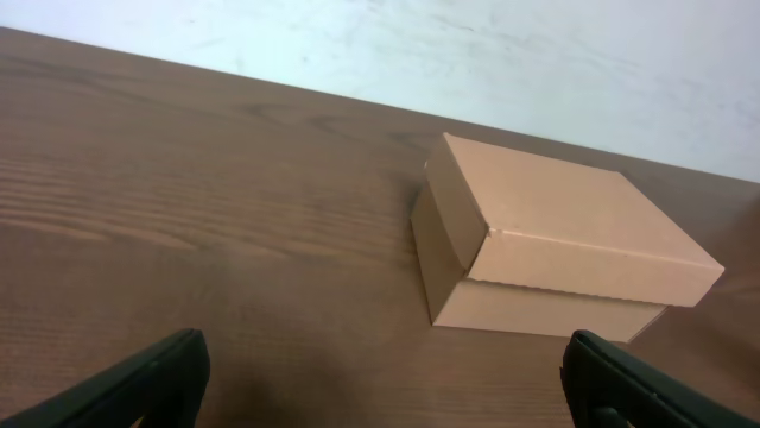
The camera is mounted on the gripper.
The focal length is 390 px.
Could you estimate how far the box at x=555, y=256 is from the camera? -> 25.7 cm
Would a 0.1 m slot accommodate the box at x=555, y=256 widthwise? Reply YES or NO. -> NO
